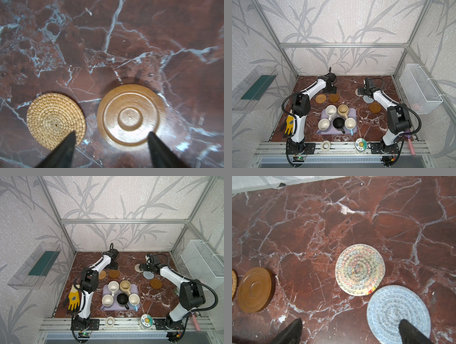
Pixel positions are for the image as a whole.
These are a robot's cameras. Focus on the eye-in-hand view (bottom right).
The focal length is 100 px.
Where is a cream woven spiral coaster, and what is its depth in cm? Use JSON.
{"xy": [360, 269], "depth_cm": 21.7}
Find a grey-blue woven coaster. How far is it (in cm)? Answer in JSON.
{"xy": [397, 315], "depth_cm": 18.4}
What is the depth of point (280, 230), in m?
0.29
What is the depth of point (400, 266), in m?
0.21
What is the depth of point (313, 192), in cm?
29.7
